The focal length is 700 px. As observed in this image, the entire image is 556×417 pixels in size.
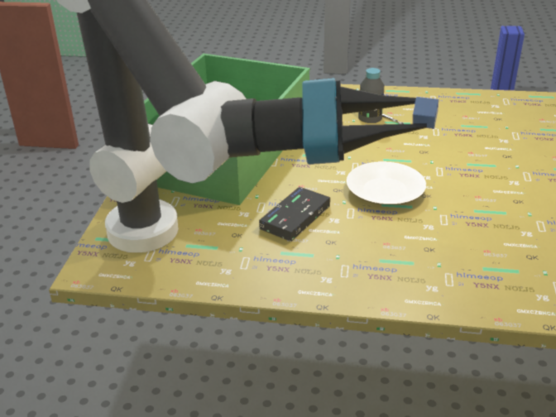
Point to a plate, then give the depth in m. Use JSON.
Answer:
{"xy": [385, 183], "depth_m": 1.351}

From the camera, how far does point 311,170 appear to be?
4.605 ft

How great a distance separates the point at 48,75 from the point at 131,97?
163.9 centimetres

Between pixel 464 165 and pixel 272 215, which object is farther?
pixel 464 165

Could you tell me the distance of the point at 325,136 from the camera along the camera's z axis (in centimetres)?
83.6

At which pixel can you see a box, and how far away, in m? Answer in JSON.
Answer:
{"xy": [294, 213], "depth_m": 1.240}

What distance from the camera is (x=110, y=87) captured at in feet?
3.421

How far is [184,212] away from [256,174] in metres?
0.165

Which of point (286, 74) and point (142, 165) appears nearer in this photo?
point (142, 165)

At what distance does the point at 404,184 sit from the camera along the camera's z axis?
1.347 metres

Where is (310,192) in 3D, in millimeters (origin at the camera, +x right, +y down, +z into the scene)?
(60, -30, 1297)

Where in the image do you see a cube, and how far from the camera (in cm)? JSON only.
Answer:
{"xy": [425, 111], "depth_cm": 84.7}

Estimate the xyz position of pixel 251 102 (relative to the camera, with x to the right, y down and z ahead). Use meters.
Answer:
(-0.034, -0.133, 0.870)

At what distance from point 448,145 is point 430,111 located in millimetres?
654

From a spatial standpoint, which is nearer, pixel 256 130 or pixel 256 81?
pixel 256 130

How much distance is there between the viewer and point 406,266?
1149 mm

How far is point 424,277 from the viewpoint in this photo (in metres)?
1.126

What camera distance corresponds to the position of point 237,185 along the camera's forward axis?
1280 mm

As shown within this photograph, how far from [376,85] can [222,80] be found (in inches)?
14.07

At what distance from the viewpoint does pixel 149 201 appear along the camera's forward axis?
116.9 centimetres
